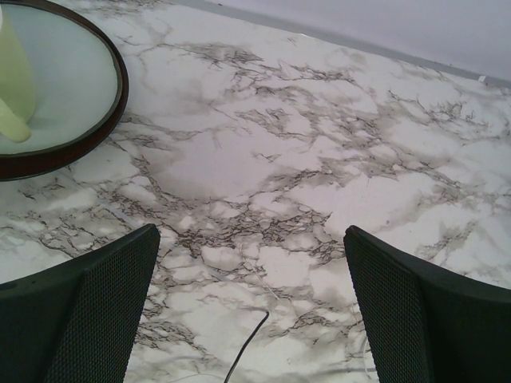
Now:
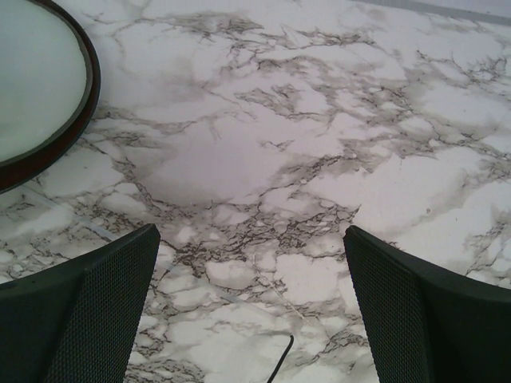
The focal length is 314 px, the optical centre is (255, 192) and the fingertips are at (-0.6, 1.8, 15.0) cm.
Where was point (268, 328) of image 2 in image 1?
[249, 304]
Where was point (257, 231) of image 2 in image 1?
[245, 225]
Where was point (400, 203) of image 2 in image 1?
[365, 213]
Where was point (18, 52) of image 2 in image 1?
[64, 62]
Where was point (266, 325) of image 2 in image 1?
[247, 301]
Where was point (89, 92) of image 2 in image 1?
[119, 100]
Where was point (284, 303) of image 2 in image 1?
[263, 285]
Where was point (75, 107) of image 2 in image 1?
[106, 111]
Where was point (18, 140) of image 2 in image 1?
[57, 134]
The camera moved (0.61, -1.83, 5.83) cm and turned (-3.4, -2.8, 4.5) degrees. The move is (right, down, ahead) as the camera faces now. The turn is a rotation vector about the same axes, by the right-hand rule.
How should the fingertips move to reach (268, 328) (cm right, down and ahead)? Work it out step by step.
Match in image 1: (249, 304)
Lens distortion: small
With the camera's turn undone = (249, 304) rotated by (3.4, 2.8, -4.5) degrees = (272, 283)
Shift in y = 283 - 328 = -45 px
Pixels from centre = 283 - 192 = 91 px
Depth = (focal length × move down - pixels from centre × move ahead) / shift = (314 × (-1.83) - 91 × 5.83) / (-45) = (-574.62 - 530.53) / (-45) = -1105.15 / (-45) = 24.6 cm
Right of the camera = (x - centre x) × depth / focal length = (268 - 255) × 24.6 / 314 = 1.0 cm
Down from the camera = (y - centre y) × depth / focal length = (328 - 192) × 24.6 / 314 = 10.7 cm
Offset = (right, down, depth) - fingertips = (1.0, 10.7, 24.6) - (-0.6, 1.8, 15.0) = (1.6, 8.9, 9.6) cm
Between the fingers? no
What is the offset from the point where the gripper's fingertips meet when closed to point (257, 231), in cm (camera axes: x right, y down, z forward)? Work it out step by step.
Match in image 1: (245, 225)
Lens distortion: small
With the camera's turn undone = (245, 225) rotated by (3.4, 2.8, -4.5) degrees = (262, 206)
Shift in y = 206 - 231 = -25 px
Pixels from centre = 206 - 192 = 14 px
Depth = (focal length × move down - pixels from centre × move ahead) / shift = (314 × (-1.83) - 14 × 5.83) / (-25) = (-574.62 - 81.62) / (-25) = -656.24 / (-25) = 26.2 cm
Right of the camera = (x - centre x) × depth / focal length = (257 - 255) × 26.2 / 314 = 0.2 cm
Down from the camera = (y - centre y) × depth / focal length = (231 - 192) × 26.2 / 314 = 3.3 cm
Offset = (right, down, depth) - fingertips = (0.2, 3.3, 26.2) - (-0.6, 1.8, 15.0) = (0.8, 1.5, 11.2) cm
Between the fingers? no
